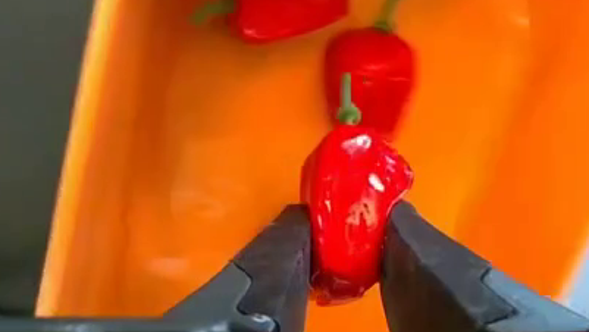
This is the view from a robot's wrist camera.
Q1. How far is the bright orange plastic basket located at column 172, row 137 located from point column 194, row 154? Report lengths in inches.
A1. 0.4 inches.

Q2. Which sits closer to the camera, point column 395, row 81 or point column 473, row 135, in this frame?
A2. Point column 395, row 81.

Q3. From where this photo was taken, how far away is the bright orange plastic basket located at column 172, row 137? Report lengths in inches.
A3. 6.7 inches.

Q4. How far away does point column 544, row 62 sit from the point where this was shot? Report lengths in inches.
A4. 7.4 inches.

Q5. What's the depth of point column 35, row 293 in this frame? Report lengths in inches.
A5. 7.3 inches.

Q6. Which object has the greater depth, point column 470, row 216 or point column 71, row 66?
A6. Point column 470, row 216.

Q7. Give the 3D distance separating point column 71, row 66 and point column 544, row 62. Report lengths in inches.
A7. 7.0 inches.

